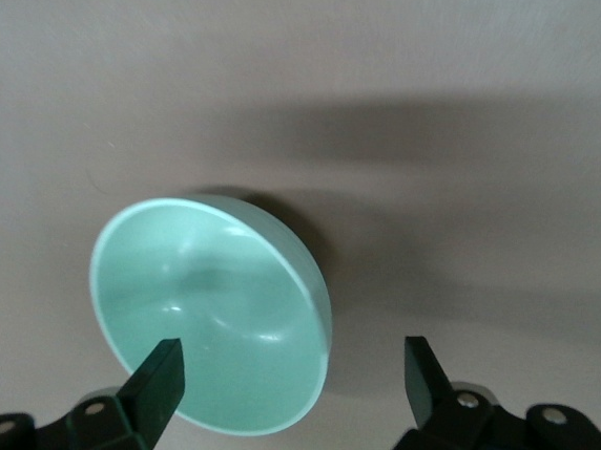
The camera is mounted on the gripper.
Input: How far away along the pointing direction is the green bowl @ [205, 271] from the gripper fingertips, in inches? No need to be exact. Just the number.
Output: 3
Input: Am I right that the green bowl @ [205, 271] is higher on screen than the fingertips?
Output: yes
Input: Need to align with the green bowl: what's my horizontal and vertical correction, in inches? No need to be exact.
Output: 2 left, 0 up
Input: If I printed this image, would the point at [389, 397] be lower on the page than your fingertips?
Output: yes
